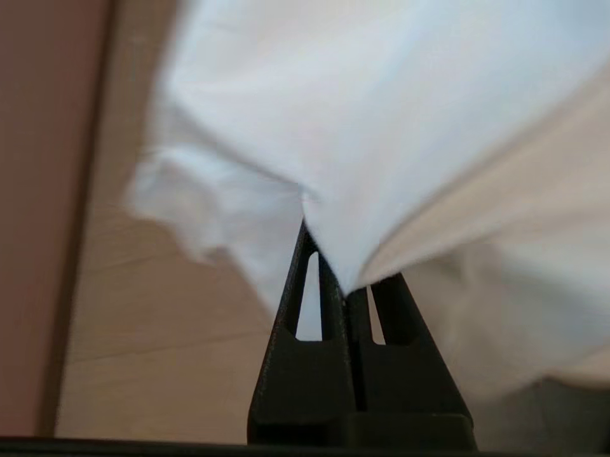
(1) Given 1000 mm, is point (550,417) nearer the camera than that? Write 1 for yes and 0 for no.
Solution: 1
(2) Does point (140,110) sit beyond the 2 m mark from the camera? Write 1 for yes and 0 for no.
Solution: 0
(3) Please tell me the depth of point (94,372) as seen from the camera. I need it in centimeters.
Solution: 81.6 cm.
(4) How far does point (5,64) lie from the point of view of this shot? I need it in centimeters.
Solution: 86.9 cm.
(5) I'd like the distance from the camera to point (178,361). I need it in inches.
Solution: 30.7 in.
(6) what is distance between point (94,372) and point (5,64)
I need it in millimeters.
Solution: 680 mm.
